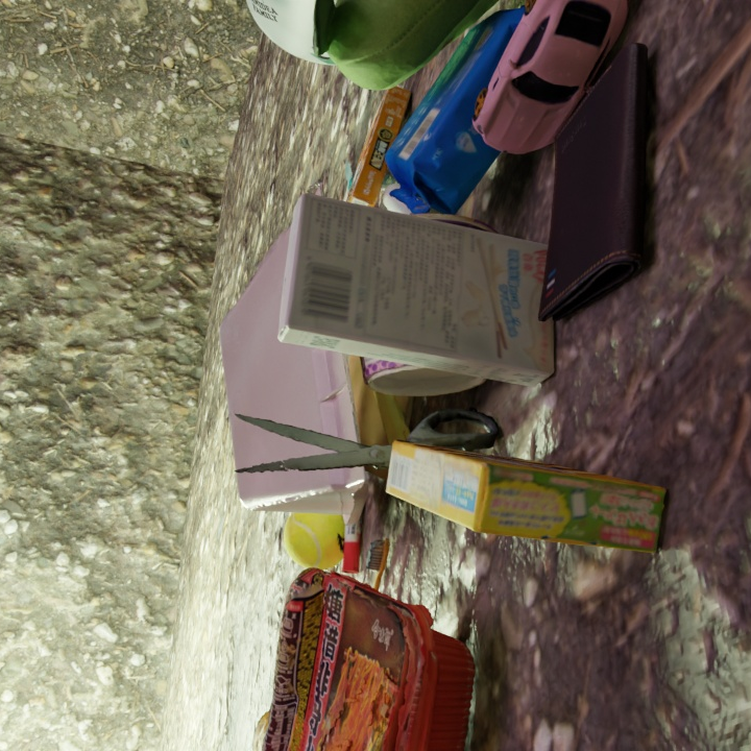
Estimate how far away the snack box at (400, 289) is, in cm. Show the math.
Opposite edges: (284, 276), (553, 325)
Physical size: about 15.7 cm
Size in pixels = sqrt((553 - 284)^2 + (325 - 276)^2) = 273 px
Focal length: about 960 px
Depth = focal length * physical size / size in pixels = 960 * 15.7 / 273 = 55.2 cm
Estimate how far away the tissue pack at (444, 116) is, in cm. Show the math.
Opposite edges: (524, 10), (395, 200)
Physical size: about 15.2 cm
Size in pixels = sqrt((524 - 395)^2 + (200 - 10)^2) = 230 px
Depth = focal length * physical size / size in pixels = 960 * 15.2 / 230 = 63.4 cm
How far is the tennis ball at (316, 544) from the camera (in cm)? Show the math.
Opposite edges: (282, 540), (342, 540)
Physical size: about 5.8 cm
Size in pixels = 342 - 282 = 60 px
Depth = focal length * physical size / size in pixels = 960 * 5.8 / 60 = 92.8 cm
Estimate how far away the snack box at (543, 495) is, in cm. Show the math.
Opposite edges: (386, 478), (661, 522)
Physical size: about 13.7 cm
Size in pixels = sqrt((661 - 386)^2 + (522 - 478)^2) = 278 px
Depth = focal length * physical size / size in pixels = 960 * 13.7 / 278 = 47.3 cm
